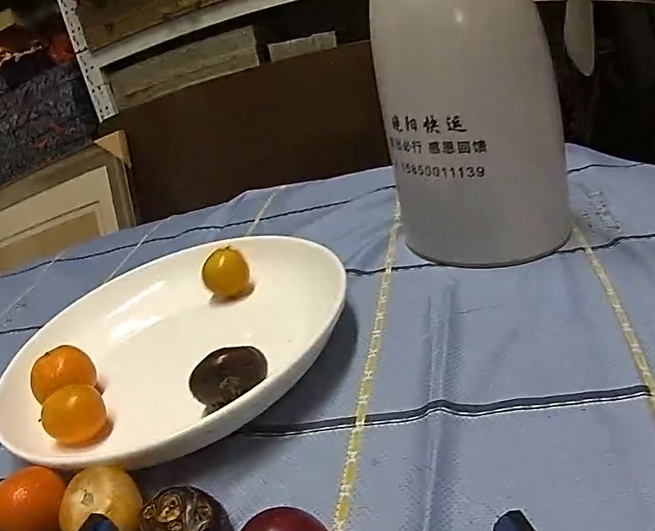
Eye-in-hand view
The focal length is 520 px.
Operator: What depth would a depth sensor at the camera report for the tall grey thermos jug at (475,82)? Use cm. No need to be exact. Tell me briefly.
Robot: Close to 32 cm.
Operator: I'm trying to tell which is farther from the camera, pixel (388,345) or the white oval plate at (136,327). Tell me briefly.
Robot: The white oval plate at (136,327) is further away.
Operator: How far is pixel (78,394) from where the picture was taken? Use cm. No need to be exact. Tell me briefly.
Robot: It's about 27 cm away.
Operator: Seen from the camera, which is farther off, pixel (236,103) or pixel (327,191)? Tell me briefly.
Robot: Pixel (236,103), it's more distant.
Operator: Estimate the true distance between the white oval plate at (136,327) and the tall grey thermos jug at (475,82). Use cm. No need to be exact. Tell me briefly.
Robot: ~31 cm
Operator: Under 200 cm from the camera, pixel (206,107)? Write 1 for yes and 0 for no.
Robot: 1
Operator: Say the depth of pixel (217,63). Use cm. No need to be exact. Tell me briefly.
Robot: It's about 119 cm away.
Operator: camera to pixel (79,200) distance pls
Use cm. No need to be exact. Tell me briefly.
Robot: Somewhere near 124 cm.
